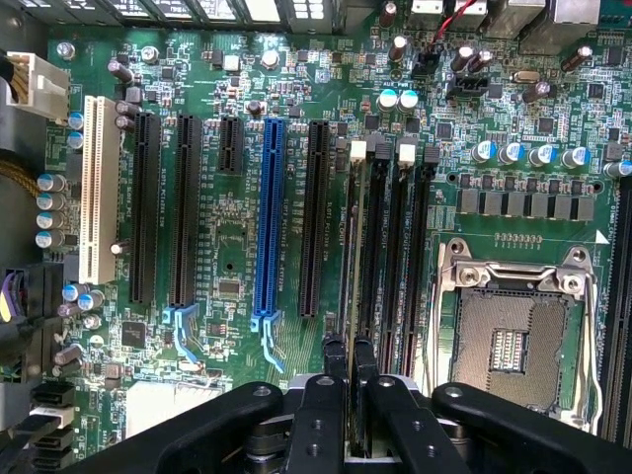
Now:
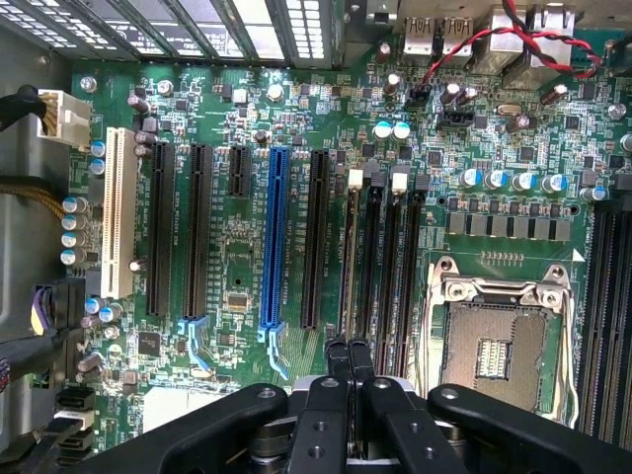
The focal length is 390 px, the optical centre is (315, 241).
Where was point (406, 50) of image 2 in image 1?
[414, 9]
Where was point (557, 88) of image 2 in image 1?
[581, 51]
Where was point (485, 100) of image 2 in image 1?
[500, 66]
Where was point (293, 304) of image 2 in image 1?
[290, 291]
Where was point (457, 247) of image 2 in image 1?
[469, 228]
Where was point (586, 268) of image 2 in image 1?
[610, 250]
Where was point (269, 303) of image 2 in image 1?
[263, 290]
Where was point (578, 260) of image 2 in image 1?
[601, 242]
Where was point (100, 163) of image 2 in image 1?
[78, 136]
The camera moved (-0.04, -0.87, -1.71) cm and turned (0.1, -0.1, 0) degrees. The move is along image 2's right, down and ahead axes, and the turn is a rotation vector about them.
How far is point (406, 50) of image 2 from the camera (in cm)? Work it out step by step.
Same point in image 1: (414, 9)
Lens distortion: small
Corrected for the turn = (414, 9) rotated by (-0.1, 0.1, 0) degrees = (415, 10)
Shift in y = 10 - 50 = -40 px
Pixels from centre = 10 - 241 = -231 px
Depth = (focal length * move down - pixels from centre * move ahead) / shift = (390 * (-0.87) - (-231) * (-1.71)) / (-40) = (-339.3 - 395.01) / (-40) = -734.31 / (-40) = 18.4 cm
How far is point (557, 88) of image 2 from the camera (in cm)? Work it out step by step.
Same point in image 1: (581, 51)
Lens distortion: small
Corrected for the turn = (581, 51) rotated by (-0.1, 0.1, 0) degrees = (582, 52)
Shift in y = 52 - 88 = -36 px
Pixels from centre = 52 - 241 = -189 px
Depth = (focal length * move down - pixels from centre * move ahead) / shift = (390 * (-0.87) - (-189) * (-1.71)) / (-36) = (-339.3 - 323.19) / (-36) = -662.49 / (-36) = 18.4 cm
